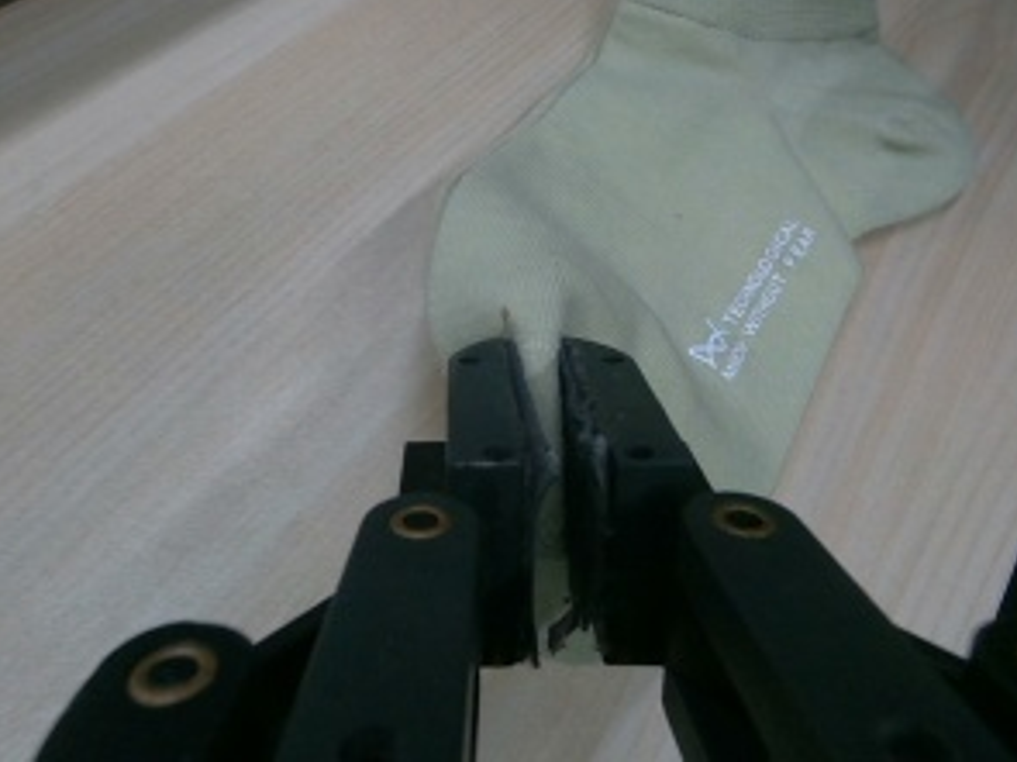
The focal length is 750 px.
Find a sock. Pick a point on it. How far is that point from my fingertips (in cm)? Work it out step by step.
Where the fingertips would meet: pixel (543, 391), depth ≈ 11.2 cm
Sock: pixel (656, 218), depth ≈ 16.2 cm
Ahead = object depth − fingertip depth = 16.2 − 11.2 = 5.0 cm
Right of the fingertips ≈ 2.9 cm
Down from the fingertips ≈ -3.4 cm
Total distance = √(ahead² + right² + down²) = √(5.0² + 2.9² + (-3.4)²) = 6.7 cm
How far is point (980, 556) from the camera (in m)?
0.143
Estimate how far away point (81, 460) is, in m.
0.126
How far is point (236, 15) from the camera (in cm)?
17.9
